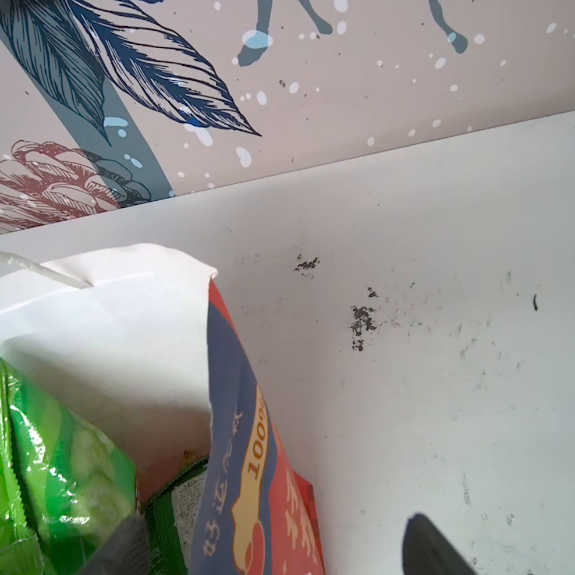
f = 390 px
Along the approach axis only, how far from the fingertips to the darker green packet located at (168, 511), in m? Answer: 0.134
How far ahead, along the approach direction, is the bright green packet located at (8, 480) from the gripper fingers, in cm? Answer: 7.6
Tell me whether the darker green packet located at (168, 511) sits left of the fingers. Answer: yes
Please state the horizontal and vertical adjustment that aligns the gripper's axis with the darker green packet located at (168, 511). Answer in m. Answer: 0.076 left / 0.166 down
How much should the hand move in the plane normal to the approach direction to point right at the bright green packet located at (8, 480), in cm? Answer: 12.9 left / 6.9 down
